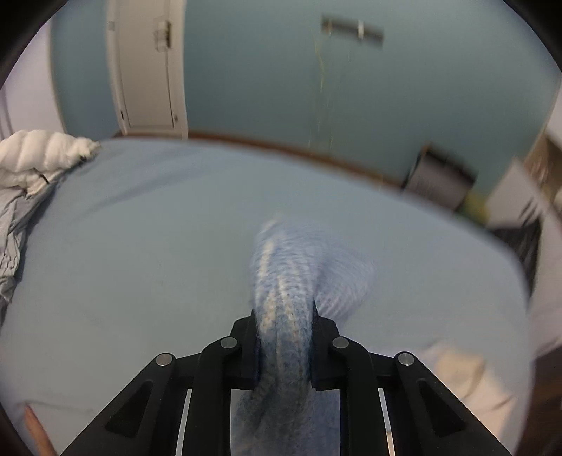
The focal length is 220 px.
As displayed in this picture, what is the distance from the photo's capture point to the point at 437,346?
1.025ft

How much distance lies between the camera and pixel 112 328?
10.04 inches

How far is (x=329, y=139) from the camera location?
1.245 m

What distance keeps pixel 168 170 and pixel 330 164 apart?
113.9 cm

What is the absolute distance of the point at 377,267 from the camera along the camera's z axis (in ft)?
1.323

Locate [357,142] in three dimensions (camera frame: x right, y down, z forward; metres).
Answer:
(0.463, -0.626, 1.204)

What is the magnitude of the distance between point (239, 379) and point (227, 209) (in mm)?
395

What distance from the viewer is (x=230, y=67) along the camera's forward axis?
0.983 meters

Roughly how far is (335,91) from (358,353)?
4.284 ft

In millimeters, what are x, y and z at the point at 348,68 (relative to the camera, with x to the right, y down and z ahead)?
(351, -941, 861)

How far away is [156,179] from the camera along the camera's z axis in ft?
1.513

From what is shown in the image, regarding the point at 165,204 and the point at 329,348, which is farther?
the point at 165,204

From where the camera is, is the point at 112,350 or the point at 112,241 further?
the point at 112,241

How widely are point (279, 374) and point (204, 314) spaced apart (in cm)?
25.8

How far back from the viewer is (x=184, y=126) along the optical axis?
140.2 cm

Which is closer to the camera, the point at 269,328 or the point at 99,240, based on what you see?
the point at 269,328

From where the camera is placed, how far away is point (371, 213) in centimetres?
49.4

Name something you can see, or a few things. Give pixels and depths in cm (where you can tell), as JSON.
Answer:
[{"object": "pale blue bedsheet", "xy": [141, 263], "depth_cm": 33.4}, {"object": "blue sleeve", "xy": [281, 281]}]
